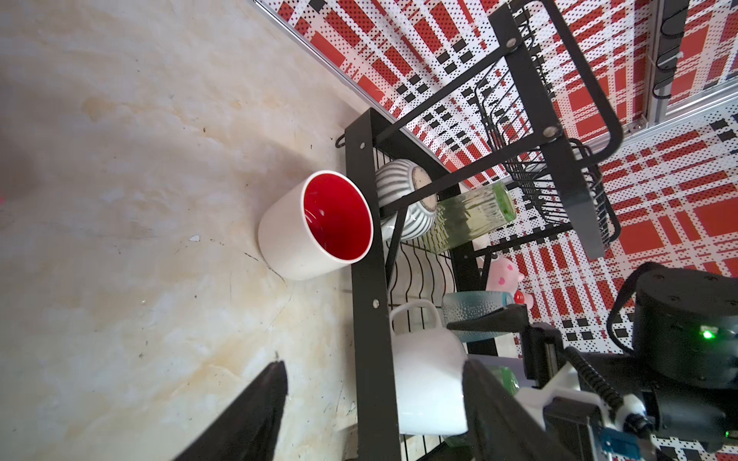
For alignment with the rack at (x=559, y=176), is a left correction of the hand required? no
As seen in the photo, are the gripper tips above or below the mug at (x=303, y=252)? below
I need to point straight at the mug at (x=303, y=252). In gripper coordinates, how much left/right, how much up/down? left by 5.7 cm, down by 2.5 cm
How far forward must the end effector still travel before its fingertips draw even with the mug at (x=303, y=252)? 12.0 cm
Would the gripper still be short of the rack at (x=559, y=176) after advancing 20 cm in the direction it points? no
